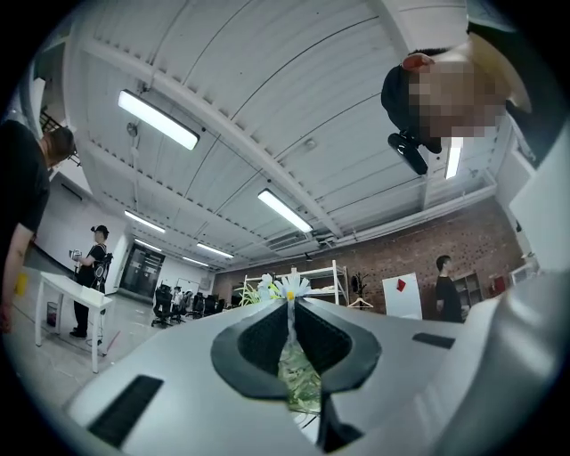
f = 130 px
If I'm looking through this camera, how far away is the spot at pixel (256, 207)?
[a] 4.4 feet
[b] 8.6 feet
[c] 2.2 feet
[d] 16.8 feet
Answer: [b]
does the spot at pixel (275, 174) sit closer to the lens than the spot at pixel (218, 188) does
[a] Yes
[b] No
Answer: [a]
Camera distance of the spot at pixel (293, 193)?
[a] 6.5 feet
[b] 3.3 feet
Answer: [a]
